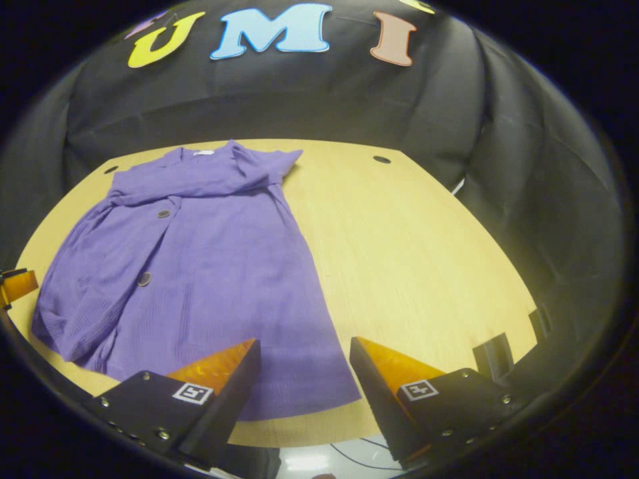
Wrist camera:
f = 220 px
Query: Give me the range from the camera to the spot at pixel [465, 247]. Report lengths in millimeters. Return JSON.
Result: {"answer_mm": 310}
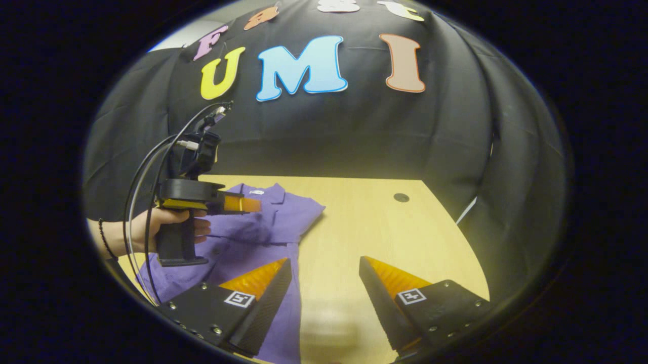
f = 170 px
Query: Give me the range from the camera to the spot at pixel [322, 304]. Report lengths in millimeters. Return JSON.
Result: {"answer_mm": 198}
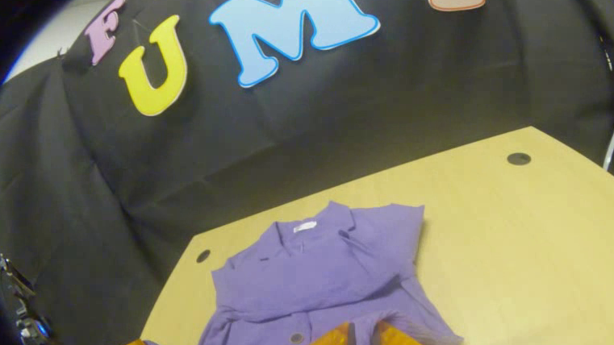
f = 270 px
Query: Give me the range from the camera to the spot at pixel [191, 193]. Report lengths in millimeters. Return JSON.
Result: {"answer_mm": 773}
